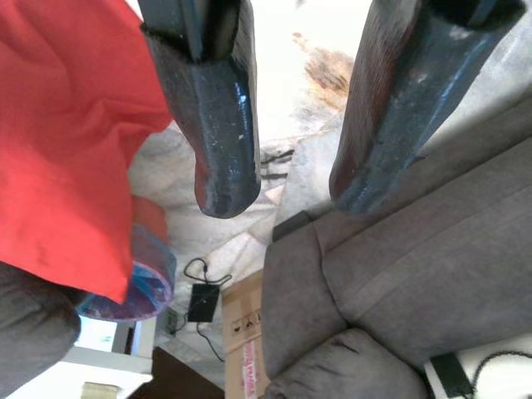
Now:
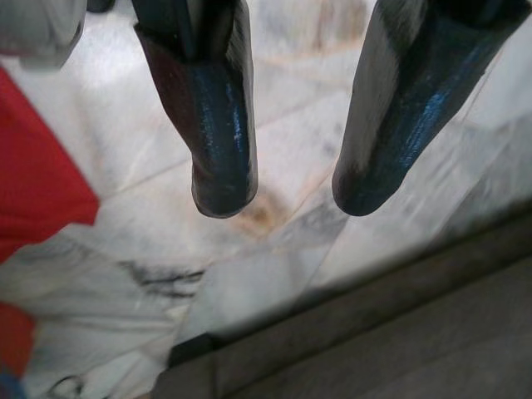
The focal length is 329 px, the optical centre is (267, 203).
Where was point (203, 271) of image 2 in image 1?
[293, 150]
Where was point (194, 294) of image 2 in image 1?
[287, 174]
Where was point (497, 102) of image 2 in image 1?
out of view
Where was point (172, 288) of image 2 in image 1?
[267, 169]
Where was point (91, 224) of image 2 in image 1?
hidden
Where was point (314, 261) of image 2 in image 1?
hidden
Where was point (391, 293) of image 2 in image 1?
[482, 143]
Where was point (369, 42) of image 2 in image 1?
on the gripper
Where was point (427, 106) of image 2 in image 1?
on the gripper
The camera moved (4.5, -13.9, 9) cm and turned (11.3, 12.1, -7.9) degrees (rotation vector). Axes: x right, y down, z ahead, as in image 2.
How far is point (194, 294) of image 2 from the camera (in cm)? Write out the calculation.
Same point in image 1: (287, 174)
Lens distortion: small
Corrected for the turn = (287, 174) rotated by (-11.3, -12.1, 7.9) degrees = (216, 237)
Disparity in y = 237 − 294 = -57 px
Pixels from centre = 237 − 203 = 34 px
Depth = (focal length × move down − pixels from centre × move ahead) ÷ disparity = (329 × (-13.9) − 34 × 9) ÷ (-57) = (-4573.1 − 306) ÷ (-57) = -4879.1 ÷ (-57) = 85.6 cm
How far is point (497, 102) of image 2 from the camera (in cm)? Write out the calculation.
Same point in image 1: out of view, so can't triangulate
Depth ≈ 75.1 cm
